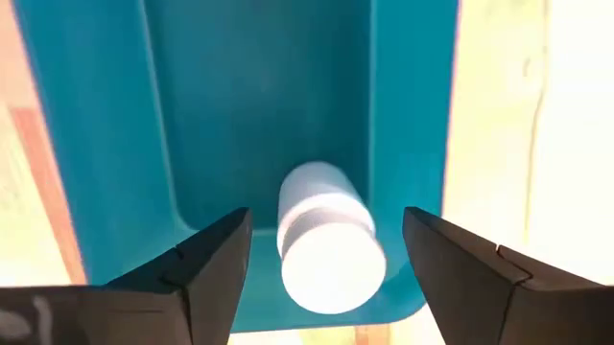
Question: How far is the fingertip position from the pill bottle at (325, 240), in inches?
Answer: 0.3 inches.

